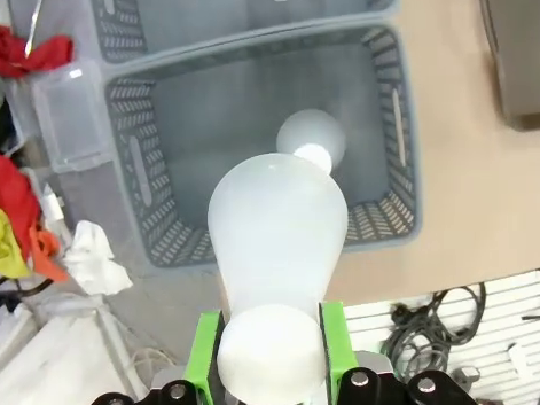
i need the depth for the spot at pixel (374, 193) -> 52.9 cm
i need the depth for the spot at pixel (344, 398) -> 9.6 cm
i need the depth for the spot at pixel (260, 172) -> 21.4 cm
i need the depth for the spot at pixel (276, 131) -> 51.5 cm
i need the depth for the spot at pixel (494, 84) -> 47.6 cm
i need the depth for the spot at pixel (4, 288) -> 155.8 cm
